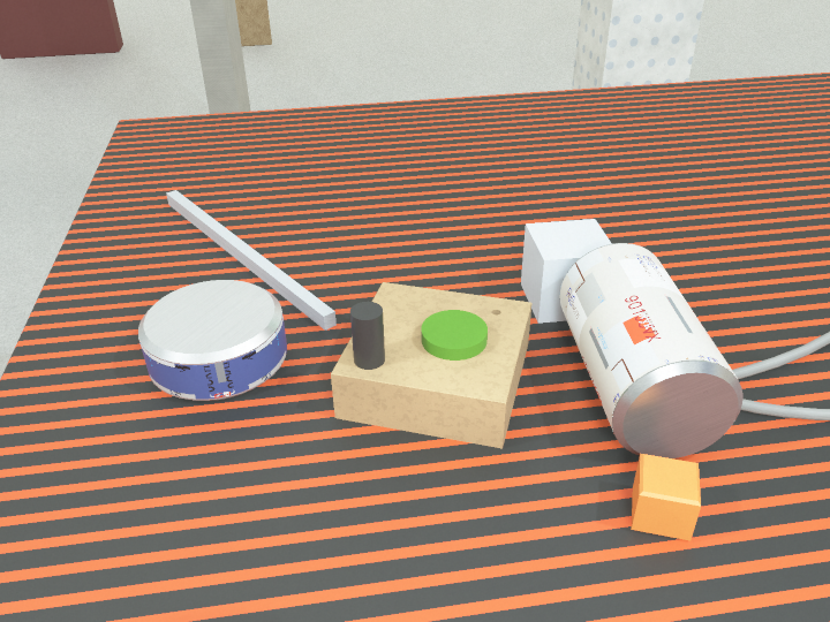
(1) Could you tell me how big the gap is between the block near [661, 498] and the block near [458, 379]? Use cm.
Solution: Roughly 7cm
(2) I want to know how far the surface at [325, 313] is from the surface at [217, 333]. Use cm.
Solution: Roughly 8cm
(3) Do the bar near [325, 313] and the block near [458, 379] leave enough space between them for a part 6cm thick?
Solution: No
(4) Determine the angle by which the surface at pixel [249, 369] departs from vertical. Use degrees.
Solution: Roughly 0°
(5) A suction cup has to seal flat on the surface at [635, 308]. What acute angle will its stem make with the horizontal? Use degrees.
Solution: Roughly 71°
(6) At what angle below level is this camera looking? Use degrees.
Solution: Roughly 35°
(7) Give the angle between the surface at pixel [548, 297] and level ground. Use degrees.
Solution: Roughly 90°
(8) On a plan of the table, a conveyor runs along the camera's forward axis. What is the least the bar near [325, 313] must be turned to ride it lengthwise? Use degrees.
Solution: Roughly 39°
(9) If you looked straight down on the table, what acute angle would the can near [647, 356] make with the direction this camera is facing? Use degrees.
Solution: Roughly 4°
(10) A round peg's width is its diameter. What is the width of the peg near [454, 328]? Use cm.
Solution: Roughly 4cm
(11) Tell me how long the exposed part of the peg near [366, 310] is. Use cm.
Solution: Roughly 3cm
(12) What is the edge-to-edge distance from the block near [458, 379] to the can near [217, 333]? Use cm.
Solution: Roughly 5cm
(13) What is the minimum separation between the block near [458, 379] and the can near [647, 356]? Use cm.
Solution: Roughly 2cm
